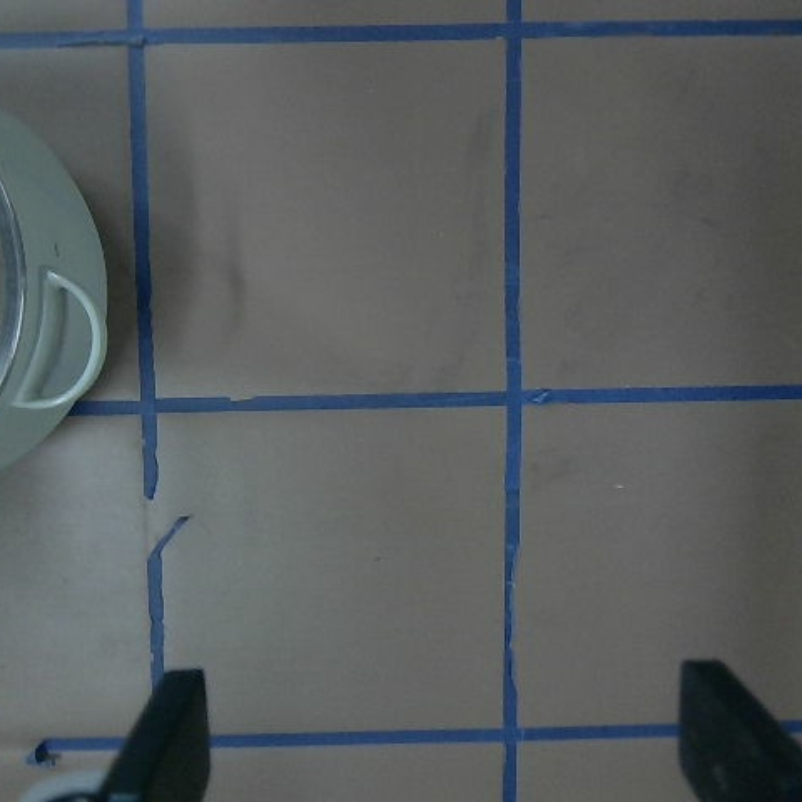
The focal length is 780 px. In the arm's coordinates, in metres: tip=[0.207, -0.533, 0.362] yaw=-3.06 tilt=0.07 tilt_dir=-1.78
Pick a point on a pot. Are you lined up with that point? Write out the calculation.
Pot: pixel (52, 253)
Spot straight below the gripper: (393, 470)
Error right in the image ~ -0.177 m
Error up in the image ~ 0.131 m
Image right, in the arm's axes = (cos(yaw), sin(yaw)) = (cos(-3.06), sin(-3.06)) = (-0.997, -0.082)
Image up, in the arm's axes = (-sin(yaw), cos(yaw)) = (0.082, -0.997)
Move = error right * image right + error up * image up = -0.177 * (-0.997, -0.082) + 0.131 * (0.082, -0.997) = (0.187, -0.116) m
Target = tip + move = (0.207, -0.533) + (0.187, -0.116) = (0.394, -0.649) m
Distance to move = sqrt(0.187**2 + (-0.116)**2) = 0.220 m
Lined up (within 0.02 m)? 0.220 >= 0.02, so no
